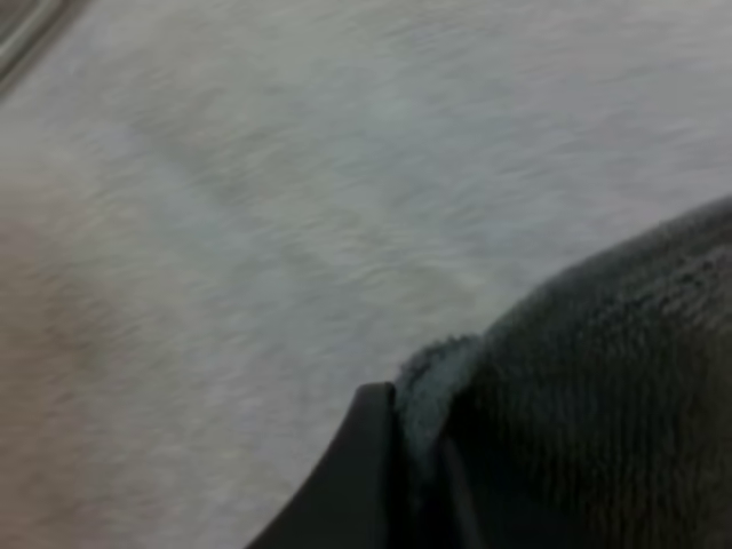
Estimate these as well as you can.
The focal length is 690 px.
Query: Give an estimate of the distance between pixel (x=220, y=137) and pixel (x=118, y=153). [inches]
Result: 2.3
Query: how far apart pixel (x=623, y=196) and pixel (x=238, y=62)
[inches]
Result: 7.7
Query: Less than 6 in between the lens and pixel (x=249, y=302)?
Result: no
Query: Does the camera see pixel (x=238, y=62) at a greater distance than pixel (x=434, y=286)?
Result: yes
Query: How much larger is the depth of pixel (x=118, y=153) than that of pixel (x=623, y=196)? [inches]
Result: 3.6
